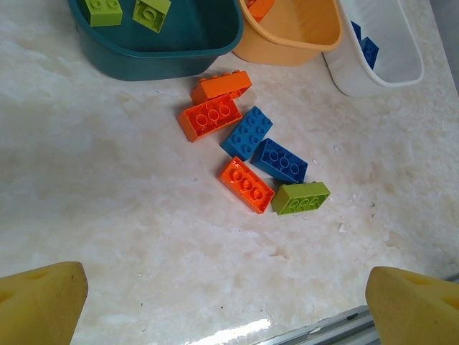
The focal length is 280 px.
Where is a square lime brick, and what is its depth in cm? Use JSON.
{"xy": [305, 197], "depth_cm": 31.9}
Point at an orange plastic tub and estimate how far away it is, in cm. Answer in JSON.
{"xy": [298, 29], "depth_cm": 42.4}
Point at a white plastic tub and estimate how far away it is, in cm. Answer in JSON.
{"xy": [399, 66], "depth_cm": 48.1}
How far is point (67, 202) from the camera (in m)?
0.24
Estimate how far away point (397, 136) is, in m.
0.49
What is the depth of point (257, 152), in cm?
33.2
